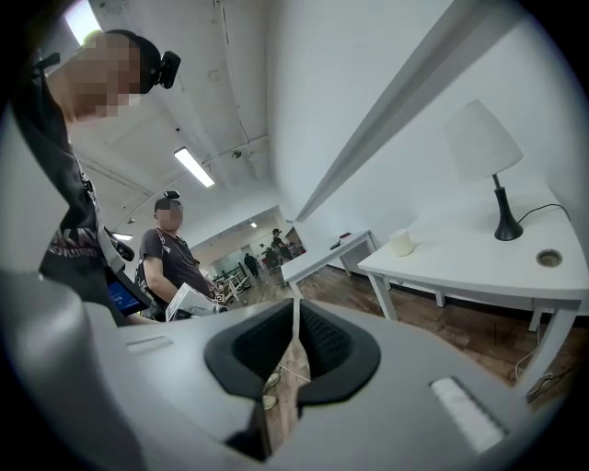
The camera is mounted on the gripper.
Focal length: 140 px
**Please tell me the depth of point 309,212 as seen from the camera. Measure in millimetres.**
Around 2814 mm

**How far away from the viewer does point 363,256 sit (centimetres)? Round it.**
Around 164 cm

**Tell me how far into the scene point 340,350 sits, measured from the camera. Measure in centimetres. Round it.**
Around 6 cm

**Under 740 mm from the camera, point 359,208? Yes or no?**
No

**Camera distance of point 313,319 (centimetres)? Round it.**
Around 9 cm

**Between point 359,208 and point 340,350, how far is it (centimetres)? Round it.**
Around 146 cm

